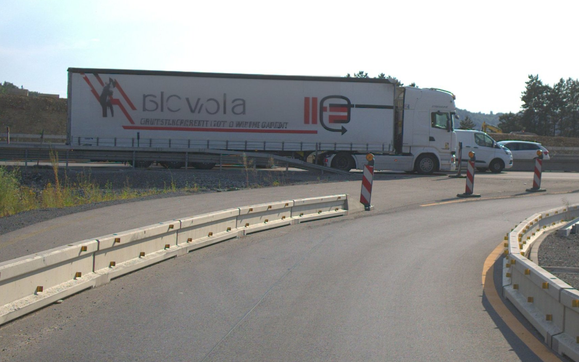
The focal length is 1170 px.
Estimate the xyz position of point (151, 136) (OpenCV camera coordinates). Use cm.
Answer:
(-559, -182, 4736)

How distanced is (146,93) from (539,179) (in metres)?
16.5

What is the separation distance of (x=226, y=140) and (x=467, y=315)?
36768 millimetres

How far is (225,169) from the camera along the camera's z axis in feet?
150

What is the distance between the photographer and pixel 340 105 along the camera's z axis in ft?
161

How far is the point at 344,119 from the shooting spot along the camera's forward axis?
49.1 metres

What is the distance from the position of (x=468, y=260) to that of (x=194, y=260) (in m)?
4.72

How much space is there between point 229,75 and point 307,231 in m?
25.5

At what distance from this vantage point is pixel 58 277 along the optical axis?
448 inches

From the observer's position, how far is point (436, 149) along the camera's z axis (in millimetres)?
50035

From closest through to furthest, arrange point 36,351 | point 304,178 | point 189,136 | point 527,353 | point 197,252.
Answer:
1. point 36,351
2. point 527,353
3. point 197,252
4. point 304,178
5. point 189,136

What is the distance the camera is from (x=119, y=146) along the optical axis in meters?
44.3

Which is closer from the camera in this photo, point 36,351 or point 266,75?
point 36,351

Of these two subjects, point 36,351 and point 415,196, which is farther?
point 415,196

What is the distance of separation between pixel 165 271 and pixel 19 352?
598 centimetres

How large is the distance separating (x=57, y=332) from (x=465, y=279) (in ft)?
23.7

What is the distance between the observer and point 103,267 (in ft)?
42.8

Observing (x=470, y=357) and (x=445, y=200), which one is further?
(x=445, y=200)

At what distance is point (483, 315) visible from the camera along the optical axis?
1188 cm

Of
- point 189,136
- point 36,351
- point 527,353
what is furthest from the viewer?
point 189,136

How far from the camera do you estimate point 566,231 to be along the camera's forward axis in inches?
1027

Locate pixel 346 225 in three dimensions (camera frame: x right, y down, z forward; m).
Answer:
(1.22, 0.95, 25.04)

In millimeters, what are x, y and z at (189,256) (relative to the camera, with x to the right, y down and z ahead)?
(-1447, 1087, 16885)
